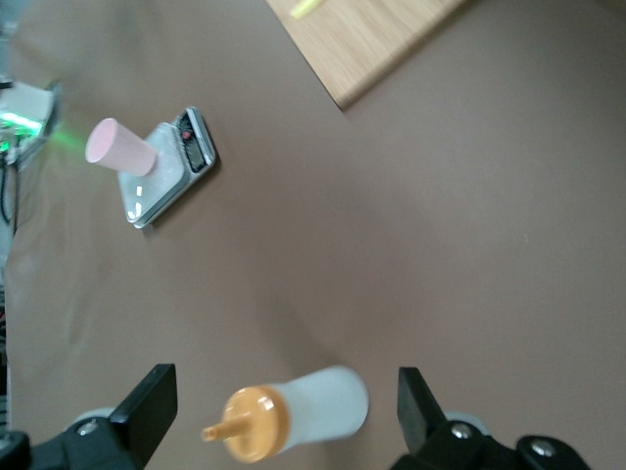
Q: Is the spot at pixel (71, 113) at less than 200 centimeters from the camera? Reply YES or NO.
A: YES
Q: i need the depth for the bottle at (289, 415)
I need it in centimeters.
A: approximately 30.6 centimeters
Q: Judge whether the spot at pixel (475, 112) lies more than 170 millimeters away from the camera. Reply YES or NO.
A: YES
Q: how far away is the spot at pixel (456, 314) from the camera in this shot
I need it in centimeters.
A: approximately 37.8 centimeters
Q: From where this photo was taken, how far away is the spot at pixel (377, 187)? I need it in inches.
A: approximately 18.1 inches
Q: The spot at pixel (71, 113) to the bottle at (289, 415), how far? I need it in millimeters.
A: approximately 1001 millimeters
